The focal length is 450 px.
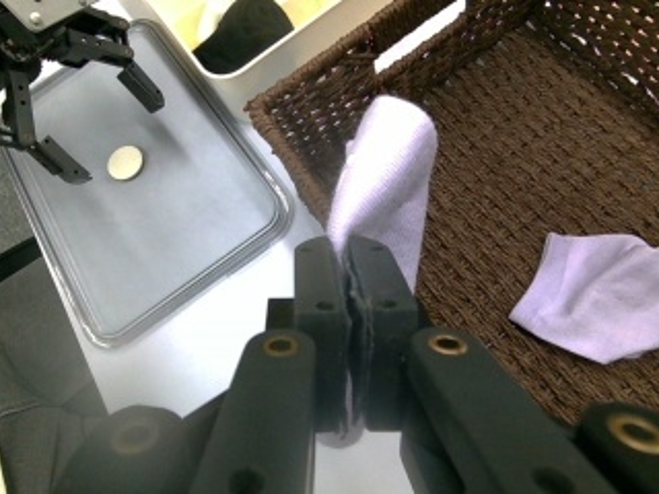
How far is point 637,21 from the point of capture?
322 mm

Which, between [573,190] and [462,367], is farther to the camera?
[573,190]

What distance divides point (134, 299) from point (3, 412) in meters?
0.230

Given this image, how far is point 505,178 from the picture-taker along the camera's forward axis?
35.5 centimetres

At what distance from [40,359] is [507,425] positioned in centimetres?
54.3

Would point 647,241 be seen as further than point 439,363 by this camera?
Yes

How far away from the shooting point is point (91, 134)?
42.4 centimetres

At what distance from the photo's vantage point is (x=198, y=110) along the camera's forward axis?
1.357 feet

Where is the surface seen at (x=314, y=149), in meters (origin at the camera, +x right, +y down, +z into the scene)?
(-0.012, -0.074, 0.341)

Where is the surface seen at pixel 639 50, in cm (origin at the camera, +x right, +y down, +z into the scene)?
(22.3, -14.2, 33.6)

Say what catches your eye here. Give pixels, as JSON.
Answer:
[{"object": "pale lilac sock", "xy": [386, 175]}]

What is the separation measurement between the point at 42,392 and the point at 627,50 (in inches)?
24.79

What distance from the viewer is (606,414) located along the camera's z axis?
5.8 centimetres

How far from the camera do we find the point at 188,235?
377 millimetres

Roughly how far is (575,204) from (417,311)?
0.314 meters

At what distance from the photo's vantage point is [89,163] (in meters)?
0.414

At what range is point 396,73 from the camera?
0.322 m

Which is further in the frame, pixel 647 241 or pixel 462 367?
pixel 647 241
